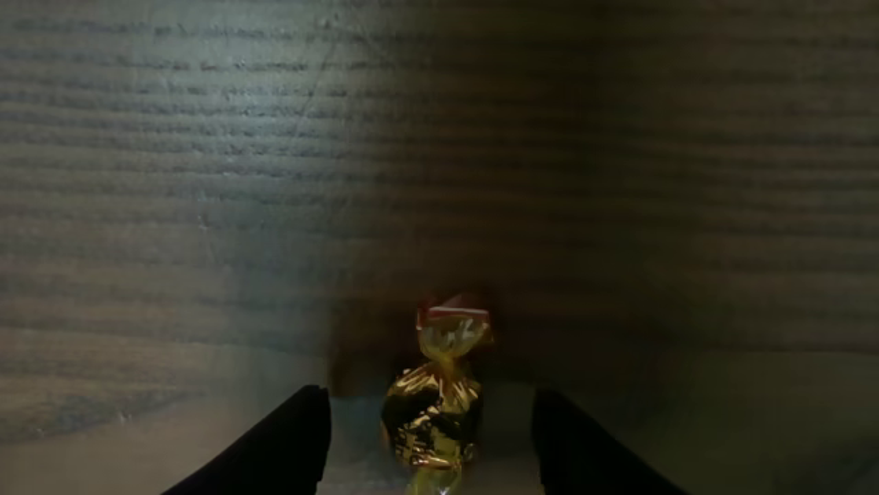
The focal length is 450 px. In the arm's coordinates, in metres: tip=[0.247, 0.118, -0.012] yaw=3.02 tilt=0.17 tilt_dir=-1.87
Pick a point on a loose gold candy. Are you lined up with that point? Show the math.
Loose gold candy: pixel (436, 413)
Spot straight below the gripper: (438, 389)
Offset right in the picture ≈ -0.001 m
Offset up in the picture ≈ 0.000 m
Picture right, in the arm's axes = (cos(yaw), sin(yaw)) = (cos(3.02), sin(3.02)) = (-0.993, 0.121)
Picture up, in the arm's axes = (-sin(yaw), cos(yaw)) = (-0.121, -0.993)
Move = offset right · picture right + offset up · picture up = -0.001 · (-0.993, 0.121) + 0.000 · (-0.121, -0.993) = (0.001, 0.000) m
New position = tip + move = (0.247, 0.118) + (0.001, 0.000) = (0.248, 0.118) m
Distance to move = √(0.001² + 0.000²) = 0.001 m
Lined up (within 0.02 m)? 0.001 < 0.02, so yes
